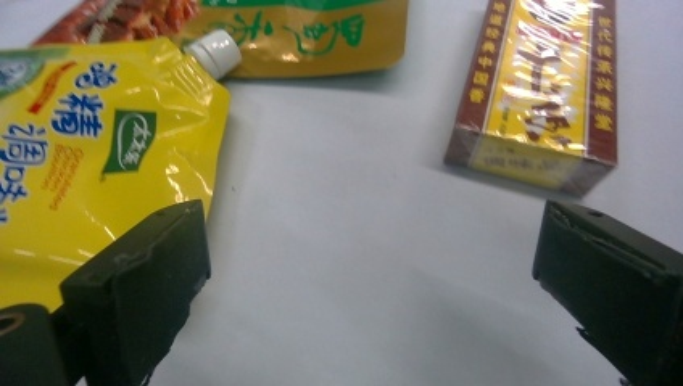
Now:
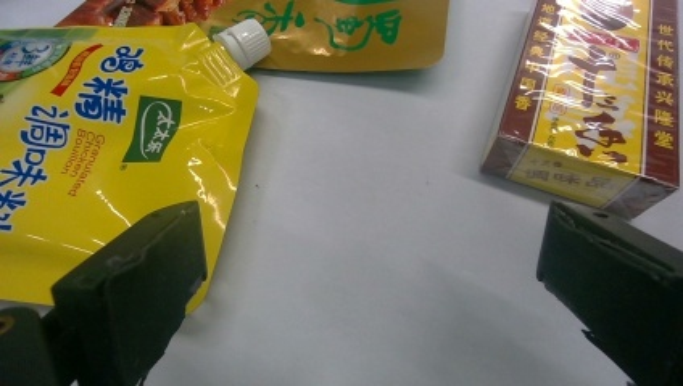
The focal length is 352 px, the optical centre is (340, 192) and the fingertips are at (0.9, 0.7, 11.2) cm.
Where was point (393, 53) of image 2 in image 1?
[358, 56]
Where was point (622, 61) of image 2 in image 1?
[566, 53]
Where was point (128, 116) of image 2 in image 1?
[104, 130]
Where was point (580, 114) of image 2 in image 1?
[529, 103]
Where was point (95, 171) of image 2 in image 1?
[75, 184]
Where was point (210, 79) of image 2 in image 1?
[183, 90]
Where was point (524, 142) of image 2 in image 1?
[478, 132]
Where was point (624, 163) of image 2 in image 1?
[568, 145]
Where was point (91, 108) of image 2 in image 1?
[68, 124]
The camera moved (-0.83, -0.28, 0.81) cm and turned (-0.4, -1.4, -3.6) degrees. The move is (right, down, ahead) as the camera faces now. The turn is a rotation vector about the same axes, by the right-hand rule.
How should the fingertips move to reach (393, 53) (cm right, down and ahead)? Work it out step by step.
In image 1: (358, 56)
Lens distortion: small
Without the rotation = (358, 56) rotated by (0.4, 1.4, 3.6) degrees = (375, 55)
Parallax in x = 375 - 393 = -18 px
Pixels from centre = 375 - 340 = 35 px
Depth = (focal length * move right - pixels from centre * move ahead) / parallax = (352 * (-0.83) - 35 * 0.81) / (-18) = (-292.16 - 28.35) / (-18) = -320.51 / (-18) = 17.8 cm
Right of the camera = (x - centre x) * depth / focal length = (393 - 340) * 17.8 / 352 = 2.7 cm
Down from the camera = (y - centre y) * depth / focal length = (53 - 192) * 17.8 / 352 = -7.0 cm
From the fingertips = (right, down, depth) - fingertips = (2.7, -7.0, 17.8) - (0.9, 0.7, 11.2) = (1.8, -7.7, 6.6) cm
Would the fingertips close on that exact spot? no
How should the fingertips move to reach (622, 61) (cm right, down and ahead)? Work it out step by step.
In image 1: (566, 53)
Lens distortion: small
Without the rotation = (566, 53) rotated by (0.4, 1.4, 3.6) degrees = (588, 63)
Parallax in x = 588 - 622 = -34 px
Pixels from centre = 588 - 340 = 248 px
Depth = (focal length * move right - pixels from centre * move ahead) / parallax = (352 * (-0.83) - 248 * 0.81) / (-34) = (-292.16 - 200.88) / (-34) = -493.04 / (-34) = 14.5 cm
Right of the camera ≈ 11.8 cm
Down from the camera ≈ -5.5 cm
From the fingertips = (right, down, depth) - fingertips = (11.8, -5.5, 14.5) - (0.9, 0.7, 11.2) = (10.9, -6.2, 3.3) cm
Would the fingertips close on that exact spot? no
